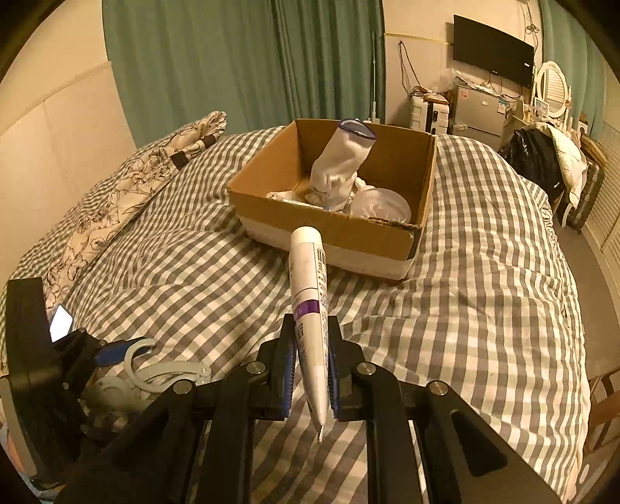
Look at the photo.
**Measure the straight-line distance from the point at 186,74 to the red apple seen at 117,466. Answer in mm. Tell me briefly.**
I'd need a view that shows the red apple, and this one doesn't.

